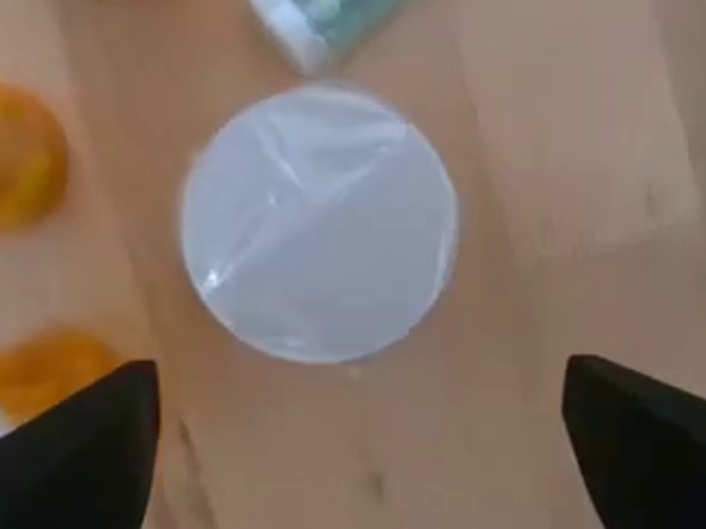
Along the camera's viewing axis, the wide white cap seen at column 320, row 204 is 116 mm out.
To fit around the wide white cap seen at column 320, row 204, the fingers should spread 45 mm.
